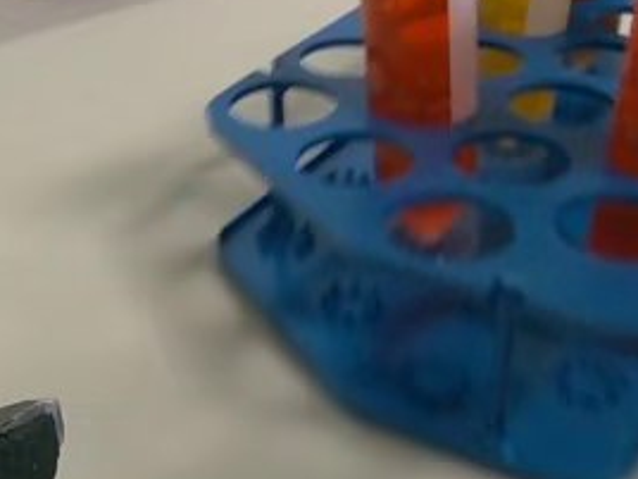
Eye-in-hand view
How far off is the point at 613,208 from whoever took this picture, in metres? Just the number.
0.206
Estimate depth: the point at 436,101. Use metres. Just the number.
0.236
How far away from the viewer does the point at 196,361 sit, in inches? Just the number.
9.4
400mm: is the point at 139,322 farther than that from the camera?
No
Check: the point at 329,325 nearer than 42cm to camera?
Yes
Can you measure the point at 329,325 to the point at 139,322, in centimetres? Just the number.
5.3
